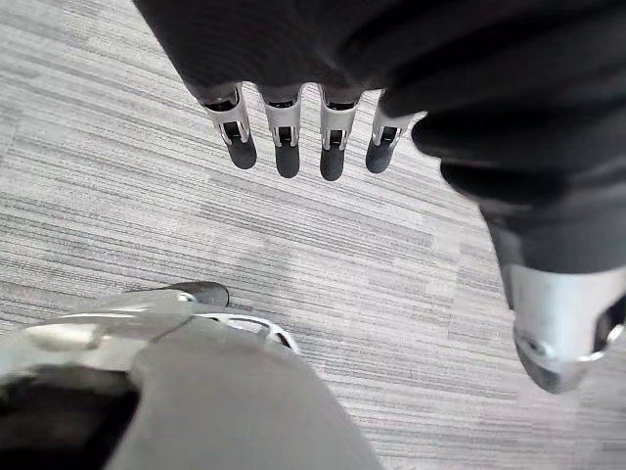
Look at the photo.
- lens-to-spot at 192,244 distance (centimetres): 56.3
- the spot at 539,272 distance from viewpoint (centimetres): 7.3
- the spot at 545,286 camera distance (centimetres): 7.4
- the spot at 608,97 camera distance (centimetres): 4.7
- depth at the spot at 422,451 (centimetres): 65.4
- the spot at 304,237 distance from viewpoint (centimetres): 62.4
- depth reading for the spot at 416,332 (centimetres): 67.7
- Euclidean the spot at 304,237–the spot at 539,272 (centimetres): 55.9
